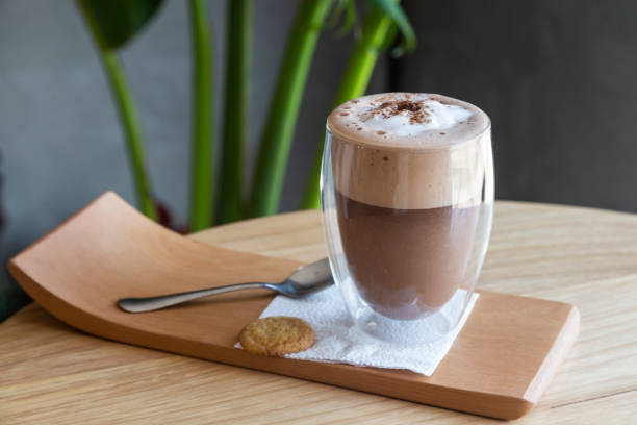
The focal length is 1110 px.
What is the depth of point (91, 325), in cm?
57.9
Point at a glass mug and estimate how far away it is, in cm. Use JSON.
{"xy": [406, 228], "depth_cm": 53.8}
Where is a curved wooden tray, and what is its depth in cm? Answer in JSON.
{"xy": [213, 326], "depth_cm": 57.4}
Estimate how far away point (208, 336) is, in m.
0.561
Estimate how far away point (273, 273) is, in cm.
63.2
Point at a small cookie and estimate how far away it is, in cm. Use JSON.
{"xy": [277, 335], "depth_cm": 55.2}
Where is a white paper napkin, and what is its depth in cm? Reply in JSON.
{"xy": [360, 343], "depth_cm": 55.6}
